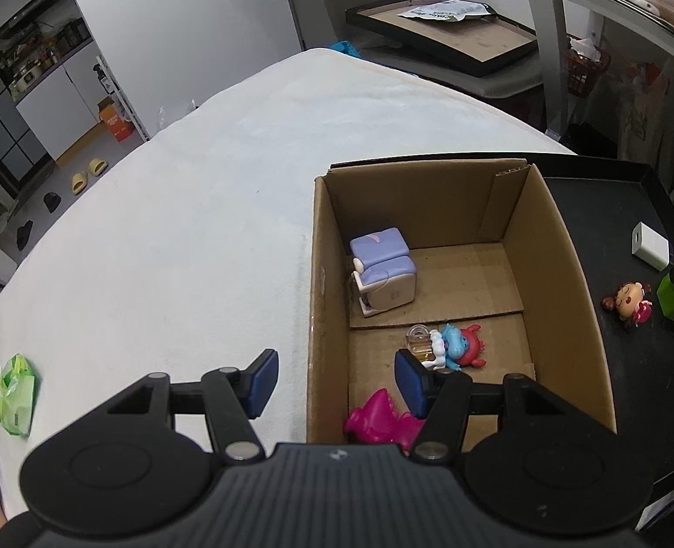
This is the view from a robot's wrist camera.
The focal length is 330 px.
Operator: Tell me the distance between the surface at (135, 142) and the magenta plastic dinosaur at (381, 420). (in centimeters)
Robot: 195.6
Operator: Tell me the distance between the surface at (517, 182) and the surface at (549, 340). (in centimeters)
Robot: 11.1
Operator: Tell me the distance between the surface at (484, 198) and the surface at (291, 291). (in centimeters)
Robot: 17.4
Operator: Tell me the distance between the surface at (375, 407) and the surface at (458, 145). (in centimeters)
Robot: 30.4
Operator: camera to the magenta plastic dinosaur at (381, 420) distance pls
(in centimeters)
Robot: 17.7
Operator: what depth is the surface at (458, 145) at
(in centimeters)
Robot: 34.0
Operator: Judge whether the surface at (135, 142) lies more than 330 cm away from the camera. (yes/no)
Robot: No
